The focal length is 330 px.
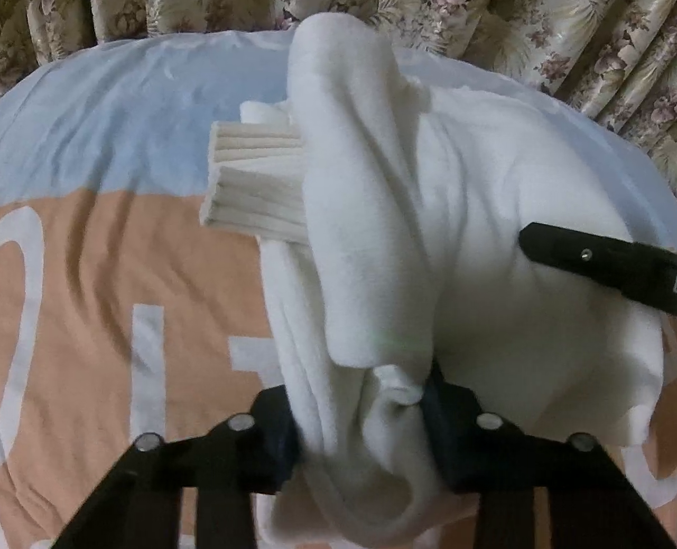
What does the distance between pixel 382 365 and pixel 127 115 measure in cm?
24.1

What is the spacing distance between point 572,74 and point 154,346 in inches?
29.72

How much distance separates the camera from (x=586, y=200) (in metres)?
0.123

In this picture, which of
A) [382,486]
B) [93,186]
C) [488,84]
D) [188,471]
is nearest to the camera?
[188,471]

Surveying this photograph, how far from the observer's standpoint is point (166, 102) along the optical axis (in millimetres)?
193

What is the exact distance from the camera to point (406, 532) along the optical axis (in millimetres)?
76

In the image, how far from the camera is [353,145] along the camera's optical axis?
0.337ft

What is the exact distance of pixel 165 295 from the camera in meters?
0.132

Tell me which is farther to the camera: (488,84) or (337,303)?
(488,84)

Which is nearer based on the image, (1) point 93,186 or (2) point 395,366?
(2) point 395,366

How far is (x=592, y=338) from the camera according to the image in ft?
0.360

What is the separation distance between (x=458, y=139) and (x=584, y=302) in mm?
100

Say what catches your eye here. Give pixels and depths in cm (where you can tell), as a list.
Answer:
- white knit garment [469, 225]: 12.6 cm
- bed cover [73, 299]

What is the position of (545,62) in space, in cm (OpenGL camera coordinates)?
(34.8, 37.1, -38.4)

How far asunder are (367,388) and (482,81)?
0.355m

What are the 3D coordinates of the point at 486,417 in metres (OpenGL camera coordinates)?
(0.039, -0.038, -0.074)

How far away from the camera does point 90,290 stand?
0.124 m

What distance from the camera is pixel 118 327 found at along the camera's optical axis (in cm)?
12.0
